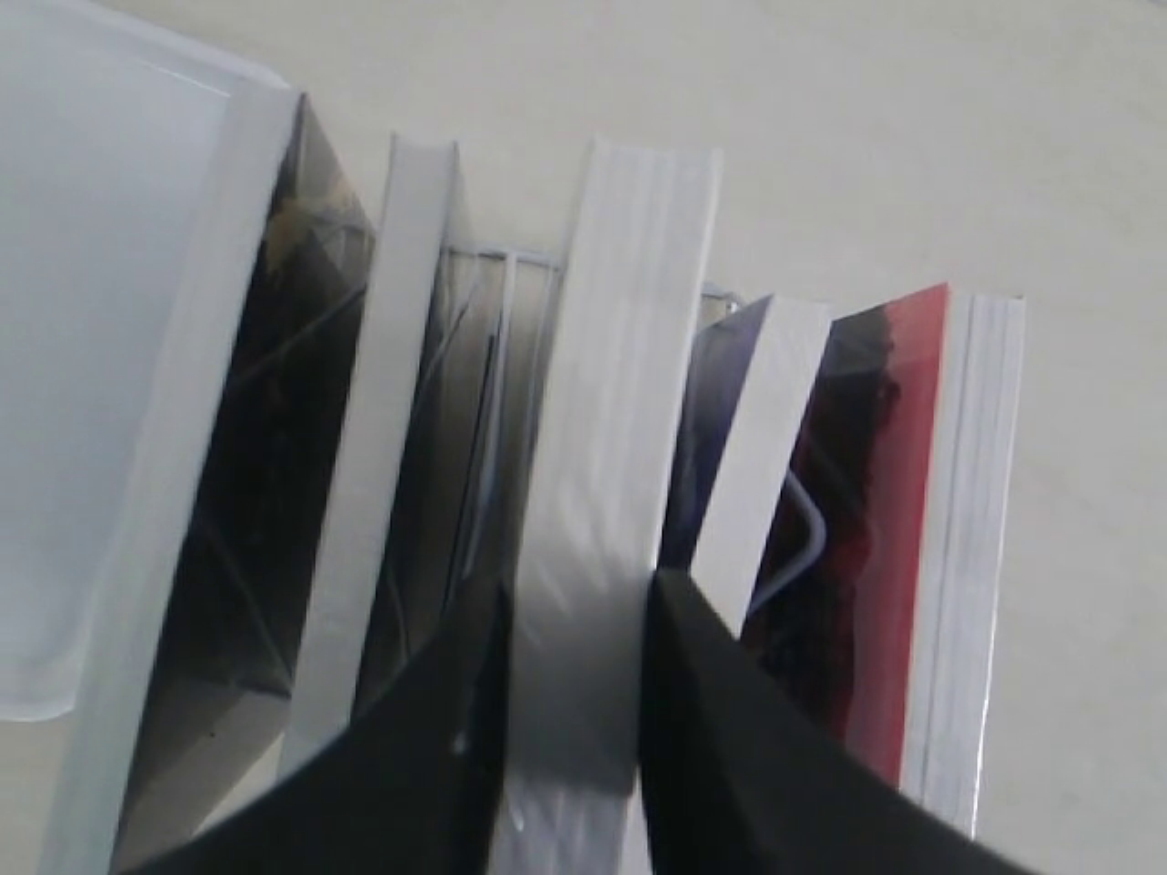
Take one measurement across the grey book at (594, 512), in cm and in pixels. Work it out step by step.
True size ≈ 1.6 cm
Endpoints: (526, 503), (660, 521)
Apparent size = √((660 - 526)² + (521 - 503)²) = 135 px
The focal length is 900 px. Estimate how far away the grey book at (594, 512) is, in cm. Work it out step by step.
Distance = focal length × true size / apparent size = 900 × 1.6 / 135 = 10.7 cm
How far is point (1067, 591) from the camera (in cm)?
40.0
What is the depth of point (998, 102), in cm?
41.3
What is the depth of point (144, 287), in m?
0.35
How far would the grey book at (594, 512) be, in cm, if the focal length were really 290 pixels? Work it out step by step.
Distance = focal length × true size / apparent size = 290 × 1.6 / 135 = 3.4 cm
